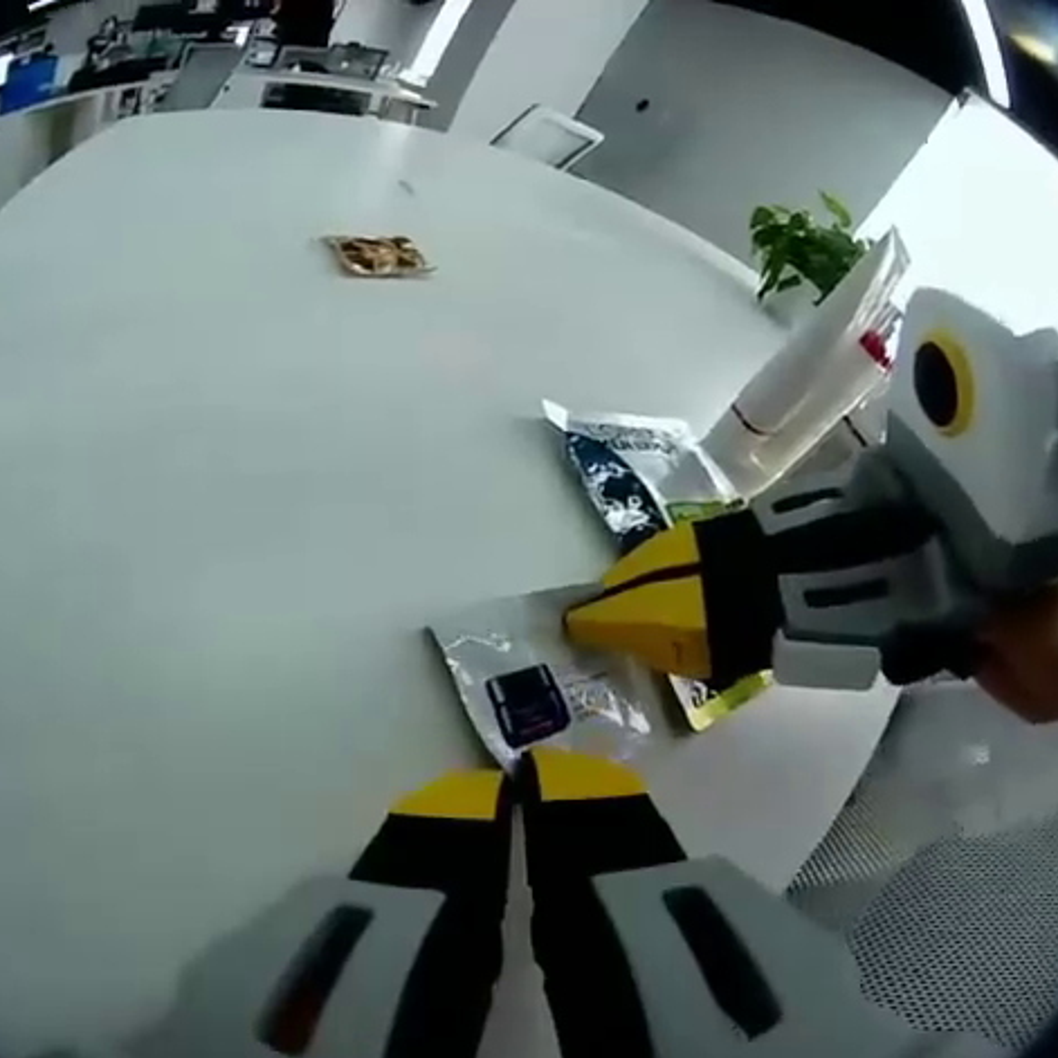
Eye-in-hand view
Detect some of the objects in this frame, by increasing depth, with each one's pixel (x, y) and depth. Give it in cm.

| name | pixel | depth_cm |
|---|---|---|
| brown snack packet | [380, 257] | 25.8 |
| green potted plant | [791, 248] | 72.5 |

